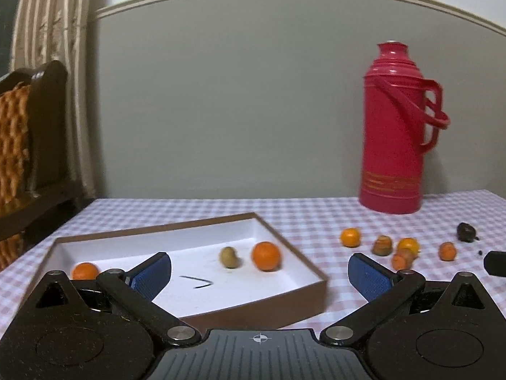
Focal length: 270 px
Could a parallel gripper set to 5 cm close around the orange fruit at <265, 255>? Yep
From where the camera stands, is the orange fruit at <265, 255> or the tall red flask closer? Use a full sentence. Of the tall red flask and the orange fruit at <265, 255>, the one nearer the lens is the orange fruit.
